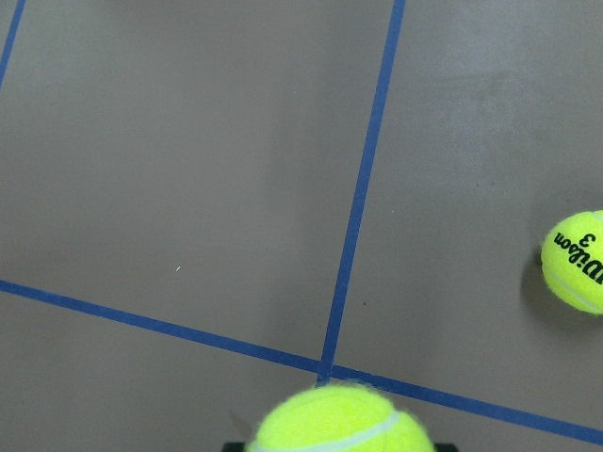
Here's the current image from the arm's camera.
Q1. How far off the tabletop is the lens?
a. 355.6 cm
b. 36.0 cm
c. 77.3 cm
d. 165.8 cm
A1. b. 36.0 cm

